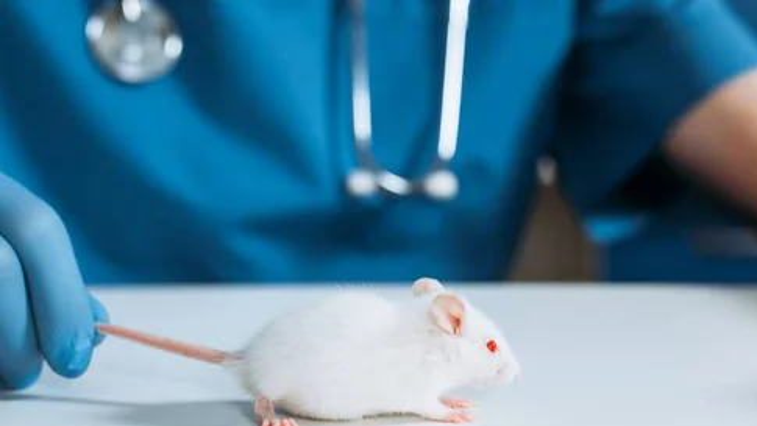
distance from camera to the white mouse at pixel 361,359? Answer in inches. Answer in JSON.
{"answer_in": 18.6}

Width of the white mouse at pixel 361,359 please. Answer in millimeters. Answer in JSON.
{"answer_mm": 35}

